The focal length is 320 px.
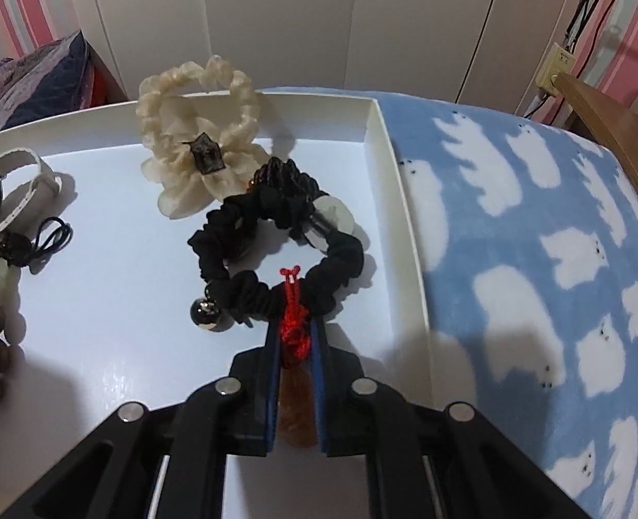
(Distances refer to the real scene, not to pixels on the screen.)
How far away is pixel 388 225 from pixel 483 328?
7.2cm

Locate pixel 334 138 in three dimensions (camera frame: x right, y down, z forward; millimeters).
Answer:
(10, -73, 183)

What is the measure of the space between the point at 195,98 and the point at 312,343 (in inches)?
5.30

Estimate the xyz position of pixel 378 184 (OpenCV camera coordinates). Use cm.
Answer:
(3.2, -3.9, 16.3)

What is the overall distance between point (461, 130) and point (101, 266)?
0.248m

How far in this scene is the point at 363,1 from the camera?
25.21 inches

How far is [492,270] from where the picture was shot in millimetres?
156

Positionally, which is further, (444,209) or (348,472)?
(444,209)

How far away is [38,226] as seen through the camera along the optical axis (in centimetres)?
13.7

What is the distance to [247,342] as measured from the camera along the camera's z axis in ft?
0.428

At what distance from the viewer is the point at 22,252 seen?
121 millimetres

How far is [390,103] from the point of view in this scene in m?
0.210

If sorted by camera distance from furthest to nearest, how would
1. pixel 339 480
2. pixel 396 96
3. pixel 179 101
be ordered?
pixel 396 96, pixel 179 101, pixel 339 480

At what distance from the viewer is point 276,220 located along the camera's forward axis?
0.140 metres

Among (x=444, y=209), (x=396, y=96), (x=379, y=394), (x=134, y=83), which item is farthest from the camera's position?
(x=134, y=83)

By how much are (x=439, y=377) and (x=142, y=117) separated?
7.55 inches

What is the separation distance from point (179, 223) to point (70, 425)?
11.9 centimetres

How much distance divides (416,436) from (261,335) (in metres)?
0.084

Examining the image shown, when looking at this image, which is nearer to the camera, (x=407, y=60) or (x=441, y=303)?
(x=441, y=303)

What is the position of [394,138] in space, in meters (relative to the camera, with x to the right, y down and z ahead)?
(0.050, -0.078, 0.192)

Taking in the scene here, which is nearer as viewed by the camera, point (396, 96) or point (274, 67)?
point (396, 96)

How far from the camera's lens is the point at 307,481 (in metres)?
0.107

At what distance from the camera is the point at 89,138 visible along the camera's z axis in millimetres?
158
